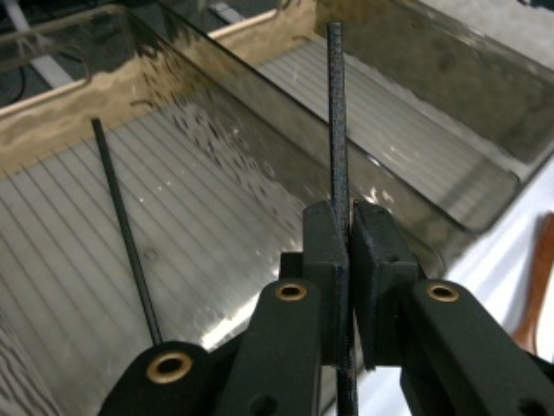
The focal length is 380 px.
Between point (289, 248) and the black chopstick seen at (338, 122), the distance is 136 mm.
Measured from the camera, point (419, 307) is 65 mm away.
The depth offset of point (544, 174) relative to point (87, 344) is 87 mm.
Point (146, 330) appears at a camera distance of 206 mm.
Between point (182, 292) and the black chopstick seen at (338, 122), the one that comes first in depth is the black chopstick seen at (338, 122).
